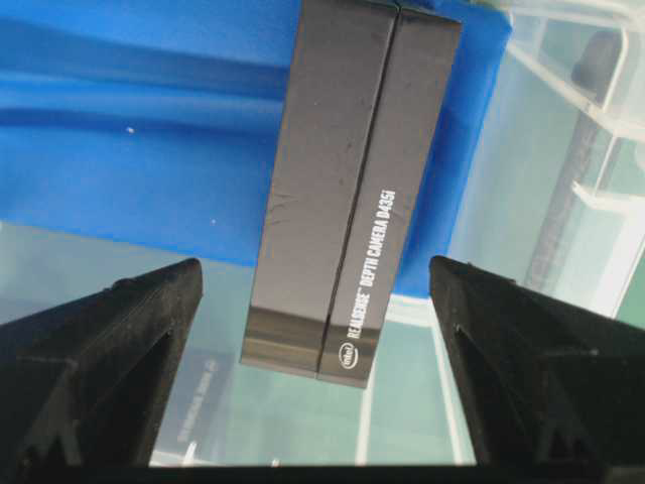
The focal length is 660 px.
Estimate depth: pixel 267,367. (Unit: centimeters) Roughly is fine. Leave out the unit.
26
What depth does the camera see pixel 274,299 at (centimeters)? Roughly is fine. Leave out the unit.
25
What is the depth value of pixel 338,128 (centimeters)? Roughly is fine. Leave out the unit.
22
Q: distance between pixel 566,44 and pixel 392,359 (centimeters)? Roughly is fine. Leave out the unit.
22
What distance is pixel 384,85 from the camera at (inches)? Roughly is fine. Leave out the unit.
9
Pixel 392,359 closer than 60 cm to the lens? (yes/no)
yes
